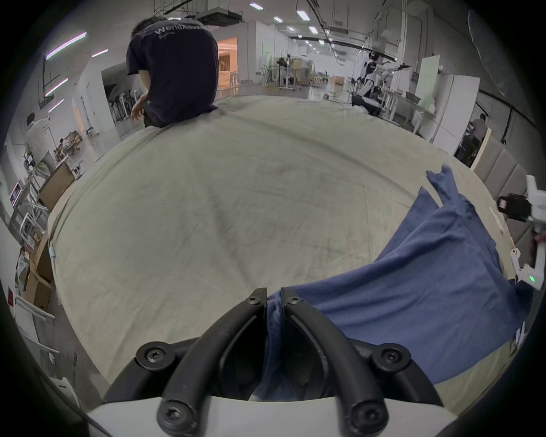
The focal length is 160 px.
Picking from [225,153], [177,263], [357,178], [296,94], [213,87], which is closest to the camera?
[177,263]

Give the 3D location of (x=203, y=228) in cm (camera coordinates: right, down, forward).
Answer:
(-8.2, 1.0, 17.9)

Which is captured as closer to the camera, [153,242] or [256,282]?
[256,282]

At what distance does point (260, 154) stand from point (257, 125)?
0.17 metres

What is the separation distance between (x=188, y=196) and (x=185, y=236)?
2.76 inches

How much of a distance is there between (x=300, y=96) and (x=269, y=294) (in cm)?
453.4

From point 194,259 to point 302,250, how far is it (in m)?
0.11

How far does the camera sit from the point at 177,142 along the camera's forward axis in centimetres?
34.3

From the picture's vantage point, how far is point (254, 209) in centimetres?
19.8

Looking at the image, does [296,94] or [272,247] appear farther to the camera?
[296,94]

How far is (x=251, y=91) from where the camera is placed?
12.522 ft

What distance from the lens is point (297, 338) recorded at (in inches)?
2.68

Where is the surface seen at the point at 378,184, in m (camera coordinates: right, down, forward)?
(0.187, -0.062, 0.245)

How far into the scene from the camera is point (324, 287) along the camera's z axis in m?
0.13

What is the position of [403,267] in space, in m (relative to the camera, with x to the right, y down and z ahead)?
(0.143, 0.053, 0.135)

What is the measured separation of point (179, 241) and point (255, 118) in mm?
440

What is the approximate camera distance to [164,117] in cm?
46.3

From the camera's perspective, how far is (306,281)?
143 mm

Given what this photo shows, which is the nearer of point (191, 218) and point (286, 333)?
point (286, 333)

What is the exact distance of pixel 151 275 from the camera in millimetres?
137

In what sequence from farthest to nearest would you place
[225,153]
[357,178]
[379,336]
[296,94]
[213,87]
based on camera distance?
[296,94], [213,87], [225,153], [357,178], [379,336]

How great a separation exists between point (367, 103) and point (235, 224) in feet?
13.18

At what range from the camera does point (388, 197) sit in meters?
0.22
